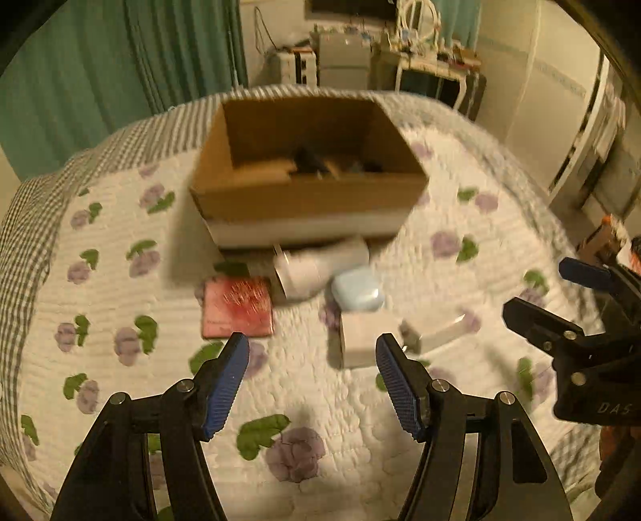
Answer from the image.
Prompt: Which of these is closer to the viewer: the red square case at x=236, y=307 or the white adapter at x=435, y=335? Answer in a sentence.
Response: I'd say the white adapter.

Prompt: Which of these is closer to the viewer: the white block at x=363, y=337 or the white cylinder at x=321, y=269? Answer in a sentence.
Response: I'd say the white block.

Prompt: Which of these is closer to the viewer: pixel x=169, y=226 or the open cardboard box at x=309, y=200? Answer in a sentence.
Response: I'd say the open cardboard box at x=309, y=200.

Prompt: Which of these is closer to the viewer: pixel x=251, y=215 or pixel x=257, y=252? Answer in a sentence.
Response: I'd say pixel x=251, y=215.

Prompt: Which of these is closer to the viewer: pixel x=155, y=96 or the light blue case at x=357, y=295? Answer in a sentence.
Response: I'd say the light blue case at x=357, y=295.

Prompt: Which of these is closer to the viewer: pixel x=184, y=146 or pixel x=295, y=443? Answer in a sentence.
Response: I'd say pixel x=295, y=443.

Prompt: depth of pixel x=310, y=446
Answer in a sentence.
Response: Its depth is about 0.151 metres.

